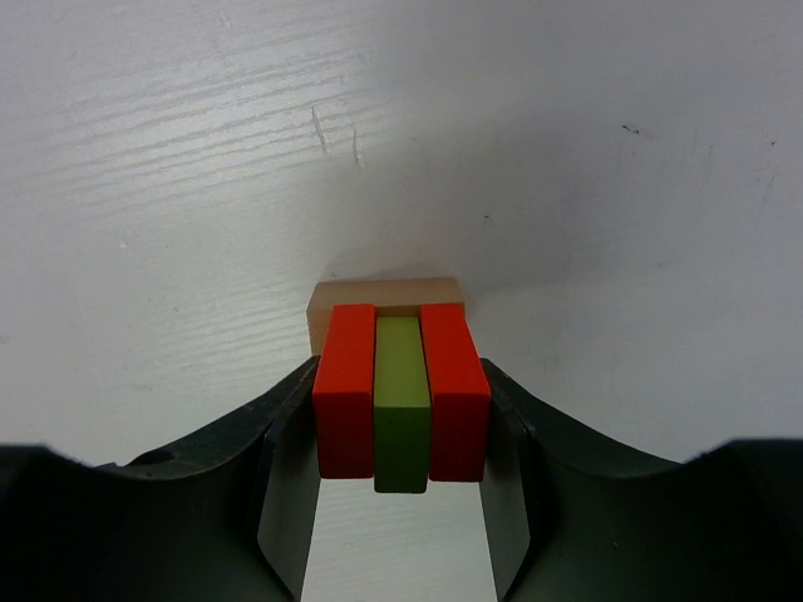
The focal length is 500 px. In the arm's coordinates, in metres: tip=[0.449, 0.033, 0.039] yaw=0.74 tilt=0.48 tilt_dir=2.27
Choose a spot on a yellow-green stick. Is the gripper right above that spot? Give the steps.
Yellow-green stick: pixel (402, 401)
Where the gripper would land: (397, 368)
Offset right in the image: about 0.001 m
Offset up in the image: about 0.014 m, ignoring height (the point only appears below the landing spot because of the viewpoint)
Image right, in the arm's axes = (cos(yaw), sin(yaw)) = (cos(0.74), sin(0.74)) = (0.738, 0.674)
Image up, in the arm's axes = (-sin(yaw), cos(yaw)) = (-0.674, 0.738)
Move = offset right * image right + offset up * image up = 0.001 * (0.738, 0.674) + 0.014 * (-0.674, 0.738) = (-0.009, 0.011) m
New position = tip + move = (0.449, 0.033) + (-0.009, 0.011) = (0.440, 0.044) m
Distance to move = sqrt((-0.009)^2 + 0.011^2) = 0.014 m
Lined up (within 0.02 m)? 0.014 < 0.02, so yes
